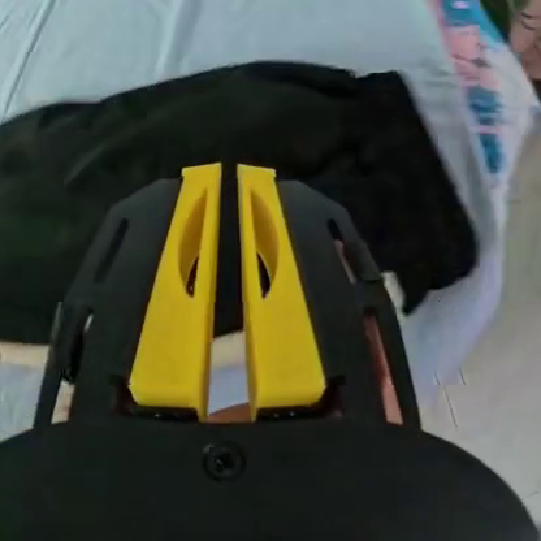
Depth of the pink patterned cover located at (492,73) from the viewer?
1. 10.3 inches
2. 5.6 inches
1

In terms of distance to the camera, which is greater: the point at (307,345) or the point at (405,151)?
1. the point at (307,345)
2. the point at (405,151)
2

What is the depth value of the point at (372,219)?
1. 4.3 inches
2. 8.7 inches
2

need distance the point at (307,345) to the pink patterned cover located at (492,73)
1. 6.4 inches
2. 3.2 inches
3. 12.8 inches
3

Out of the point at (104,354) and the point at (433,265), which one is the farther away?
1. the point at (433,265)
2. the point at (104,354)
1

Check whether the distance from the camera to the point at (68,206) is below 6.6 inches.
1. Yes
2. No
2

